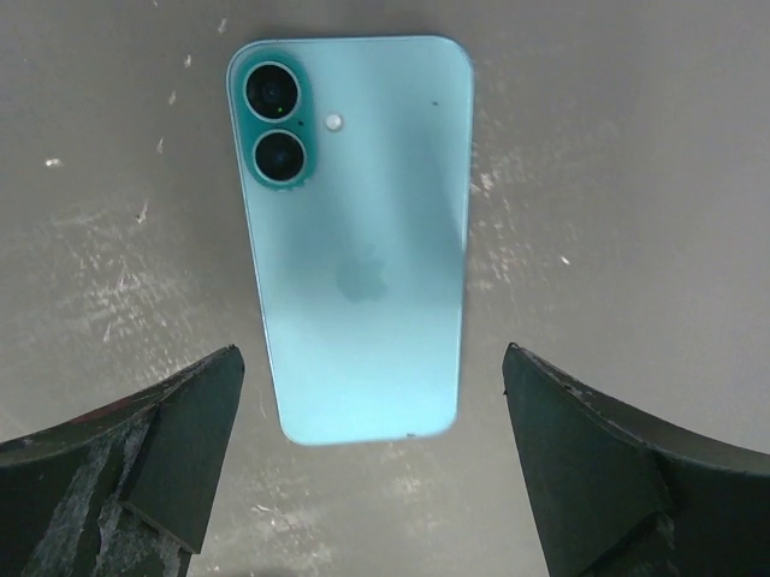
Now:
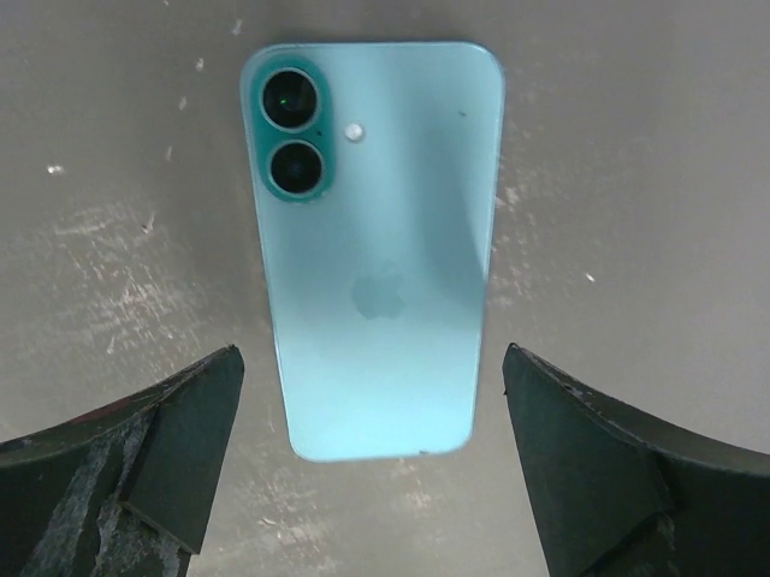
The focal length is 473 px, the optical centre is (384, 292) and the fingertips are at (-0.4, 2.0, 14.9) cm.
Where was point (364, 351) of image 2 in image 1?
[351, 335]
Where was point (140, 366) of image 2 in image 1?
[135, 353]
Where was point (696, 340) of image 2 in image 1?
[674, 324]
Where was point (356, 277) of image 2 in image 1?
[340, 261]
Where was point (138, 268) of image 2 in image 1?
[133, 257]
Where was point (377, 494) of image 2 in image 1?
[367, 479]
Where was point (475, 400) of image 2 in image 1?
[459, 383]
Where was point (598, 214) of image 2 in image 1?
[570, 199]
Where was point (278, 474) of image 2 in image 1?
[271, 460]
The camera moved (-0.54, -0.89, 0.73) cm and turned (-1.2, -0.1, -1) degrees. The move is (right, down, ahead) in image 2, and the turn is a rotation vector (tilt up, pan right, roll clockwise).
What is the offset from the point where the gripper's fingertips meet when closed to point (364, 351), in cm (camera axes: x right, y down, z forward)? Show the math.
In image 1: (351, 335)
Lens distortion: small
Without the rotation = (351, 335) rotated by (1.2, 0.1, 1) degrees = (351, 324)
Shift in y = 324 - 351 = -27 px
Pixels from centre = 324 - 292 = 32 px
Depth = (focal length · move down - pixels from centre · move ahead) / shift = (473 · (-0.89) - 32 · 0.73) / (-27) = (-420.97 - 23.36) / (-27) = -444.33 / (-27) = 16.5 cm
Right of the camera = (x - centre x) · depth / focal length = (364 - 384) · 16.5 / 473 = -0.7 cm
Down from the camera = (y - centre y) · depth / focal length = (351 - 292) · 16.5 / 473 = 2.1 cm
From the fingertips = (right, down, depth) - fingertips = (-0.7, 2.1, 16.5) - (-0.4, 2.0, 14.9) = (-0.3, 0.1, 1.6) cm
If I closed now, would that point be between the fingertips? maybe
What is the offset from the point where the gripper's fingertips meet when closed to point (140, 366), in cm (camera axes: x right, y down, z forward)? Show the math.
In image 1: (135, 353)
Lens distortion: small
Without the rotation = (135, 353) rotated by (1.2, 0.1, 1) degrees = (136, 339)
Shift in y = 339 - 366 = -27 px
Pixels from centre = 339 - 292 = 47 px
Depth = (focal length · move down - pixels from centre · move ahead) / shift = (473 · (-0.89) - 47 · 0.73) / (-27) = (-420.97 - 34.31) / (-27) = -455.28 / (-27) = 16.9 cm
Right of the camera = (x - centre x) · depth / focal length = (140 - 384) · 16.9 / 473 = -8.7 cm
Down from the camera = (y - centre y) · depth / focal length = (366 - 292) · 16.9 / 473 = 2.6 cm
From the fingertips = (right, down, depth) - fingertips = (-8.7, 2.6, 16.9) - (-0.4, 2.0, 14.9) = (-8.3, 0.6, 2.0) cm
If I closed now, would that point be between the fingertips? no
